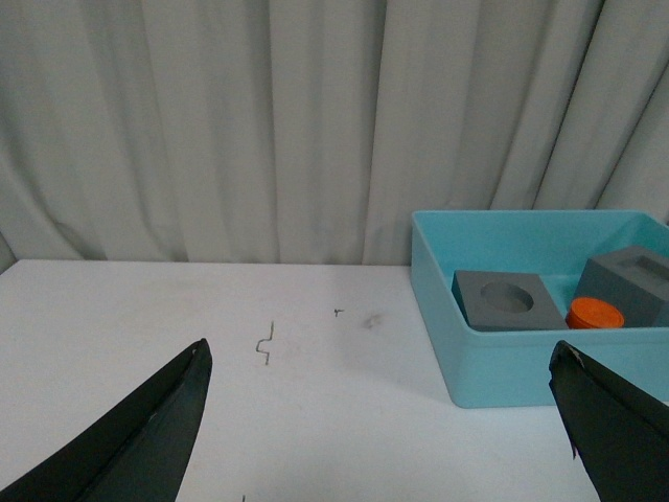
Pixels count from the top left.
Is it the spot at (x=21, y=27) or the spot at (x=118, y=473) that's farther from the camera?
the spot at (x=21, y=27)
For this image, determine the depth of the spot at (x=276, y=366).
0.437 m
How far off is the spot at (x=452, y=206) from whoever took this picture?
0.552 m
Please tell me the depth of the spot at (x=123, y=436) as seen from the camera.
0.068 m
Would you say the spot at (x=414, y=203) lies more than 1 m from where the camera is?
no
